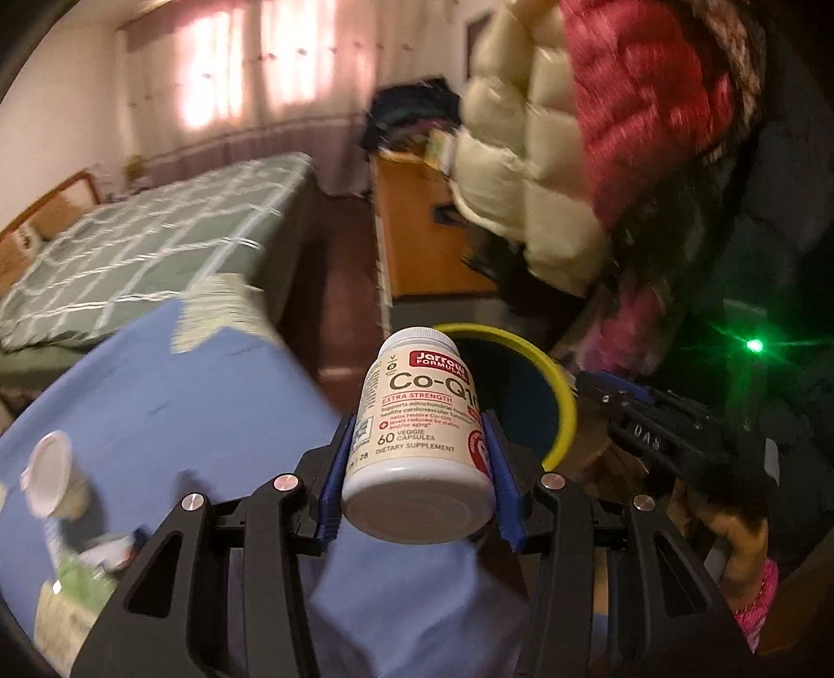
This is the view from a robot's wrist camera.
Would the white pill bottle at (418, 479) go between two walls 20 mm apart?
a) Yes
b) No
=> b) No
